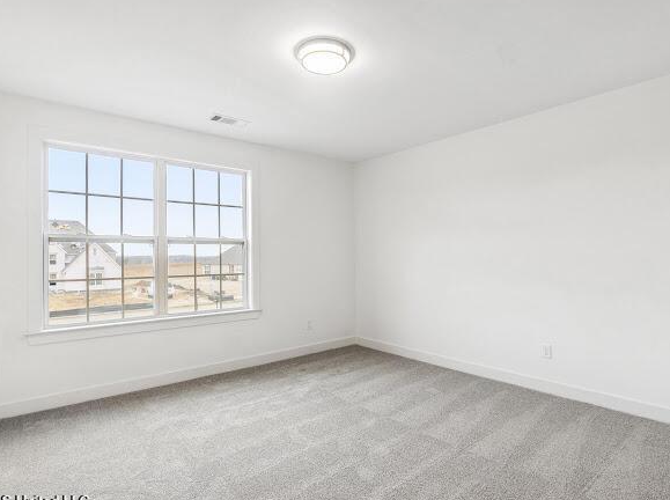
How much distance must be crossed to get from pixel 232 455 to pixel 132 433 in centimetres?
86

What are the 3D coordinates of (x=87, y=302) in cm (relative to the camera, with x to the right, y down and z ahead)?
(-224, 48, 346)

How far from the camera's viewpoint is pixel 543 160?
3544mm

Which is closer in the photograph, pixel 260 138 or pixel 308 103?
pixel 308 103

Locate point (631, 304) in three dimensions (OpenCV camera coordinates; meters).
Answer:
(2.36, 0.44, 3.01)

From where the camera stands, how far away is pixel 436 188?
448cm

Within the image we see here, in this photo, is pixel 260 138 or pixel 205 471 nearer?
pixel 205 471

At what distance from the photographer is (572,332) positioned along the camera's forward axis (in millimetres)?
3334

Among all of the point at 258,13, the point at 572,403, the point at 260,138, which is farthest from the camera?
the point at 260,138

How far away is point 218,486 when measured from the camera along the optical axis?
2090 mm

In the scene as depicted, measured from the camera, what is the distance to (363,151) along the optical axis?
191 inches

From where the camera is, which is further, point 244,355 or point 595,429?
point 244,355

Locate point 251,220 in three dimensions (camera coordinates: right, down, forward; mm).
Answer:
(-970, -344, 4453)

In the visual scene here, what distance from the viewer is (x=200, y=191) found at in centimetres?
419

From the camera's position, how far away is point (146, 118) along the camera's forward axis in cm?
365

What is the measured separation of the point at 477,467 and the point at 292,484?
1100 mm

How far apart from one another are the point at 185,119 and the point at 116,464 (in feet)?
9.56

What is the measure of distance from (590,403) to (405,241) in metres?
2.50

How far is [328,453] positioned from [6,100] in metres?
3.64

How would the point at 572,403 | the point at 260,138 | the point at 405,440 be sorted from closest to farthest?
the point at 405,440 → the point at 572,403 → the point at 260,138

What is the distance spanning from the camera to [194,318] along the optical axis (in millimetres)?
3991

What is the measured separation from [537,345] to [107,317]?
4037 millimetres

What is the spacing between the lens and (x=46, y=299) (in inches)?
128
